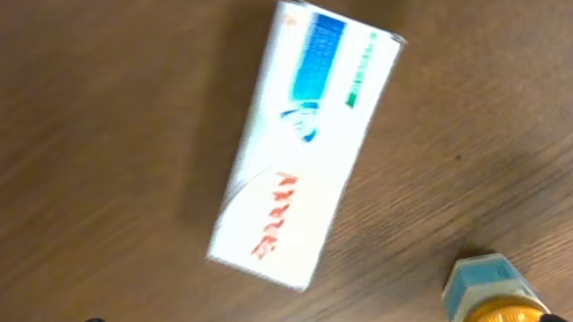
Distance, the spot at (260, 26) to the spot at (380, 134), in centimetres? 7.6
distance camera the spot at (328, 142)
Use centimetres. 18.7
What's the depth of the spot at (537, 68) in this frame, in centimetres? 19.1
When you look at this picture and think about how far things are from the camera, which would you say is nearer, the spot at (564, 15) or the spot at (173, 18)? spot at (564, 15)
